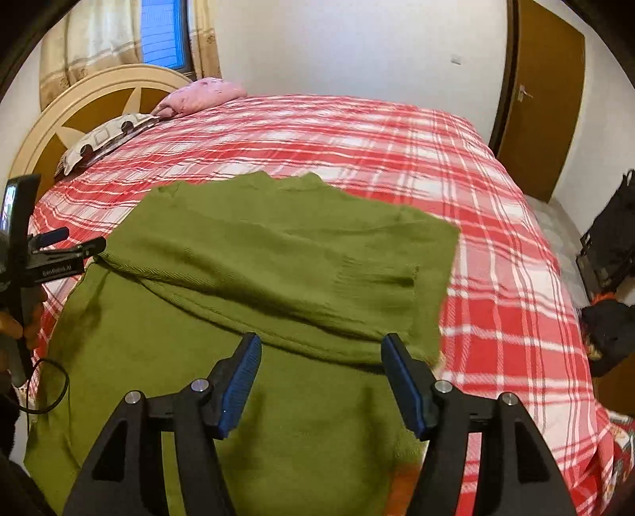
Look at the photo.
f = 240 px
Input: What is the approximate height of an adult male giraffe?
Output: About 5 to 5.5 metres
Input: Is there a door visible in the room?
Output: Yes, a brown door is visible in the room.
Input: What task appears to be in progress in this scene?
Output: Folding a garment
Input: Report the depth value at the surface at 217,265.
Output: 19.1 centimeters
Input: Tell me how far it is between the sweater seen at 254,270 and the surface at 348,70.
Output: 214.4 centimeters
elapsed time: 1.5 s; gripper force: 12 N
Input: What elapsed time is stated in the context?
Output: The stated elapsed time is 1.5 s.
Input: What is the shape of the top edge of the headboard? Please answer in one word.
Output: Curved
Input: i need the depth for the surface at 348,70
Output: 150.6 centimeters
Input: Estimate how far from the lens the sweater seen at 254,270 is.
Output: 20.7 centimeters
